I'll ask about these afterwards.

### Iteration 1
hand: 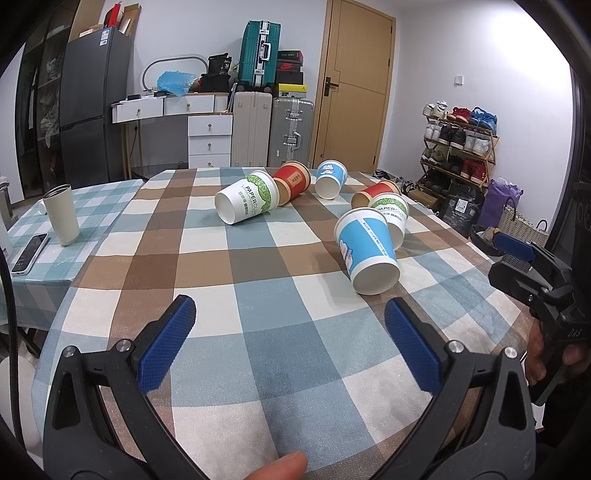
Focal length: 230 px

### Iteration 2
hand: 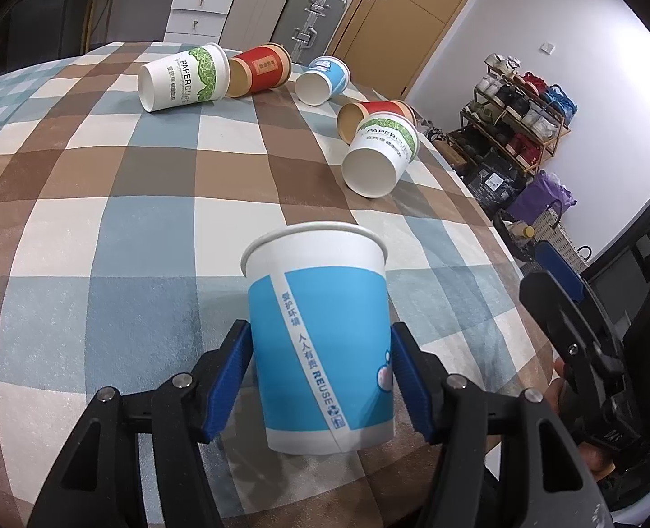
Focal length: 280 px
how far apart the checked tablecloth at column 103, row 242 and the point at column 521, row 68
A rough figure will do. 2431 mm
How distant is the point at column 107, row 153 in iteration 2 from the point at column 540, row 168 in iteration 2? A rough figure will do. 1959 mm
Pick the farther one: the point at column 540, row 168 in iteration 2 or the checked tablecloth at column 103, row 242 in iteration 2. the point at column 540, row 168 in iteration 2
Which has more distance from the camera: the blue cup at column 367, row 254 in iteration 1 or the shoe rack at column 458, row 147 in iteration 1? the shoe rack
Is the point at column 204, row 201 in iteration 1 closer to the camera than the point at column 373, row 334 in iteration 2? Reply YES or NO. NO
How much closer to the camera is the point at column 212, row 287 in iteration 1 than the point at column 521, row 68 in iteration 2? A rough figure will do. 1038 mm
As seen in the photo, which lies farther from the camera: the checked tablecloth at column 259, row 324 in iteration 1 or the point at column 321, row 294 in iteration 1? the point at column 321, row 294 in iteration 1
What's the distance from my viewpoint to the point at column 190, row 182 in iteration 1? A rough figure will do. 504 mm
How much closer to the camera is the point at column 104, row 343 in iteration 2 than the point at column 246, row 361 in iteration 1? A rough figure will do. 58 mm
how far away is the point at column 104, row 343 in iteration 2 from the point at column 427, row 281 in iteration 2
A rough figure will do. 239 mm
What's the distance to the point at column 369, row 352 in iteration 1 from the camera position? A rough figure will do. 174 mm
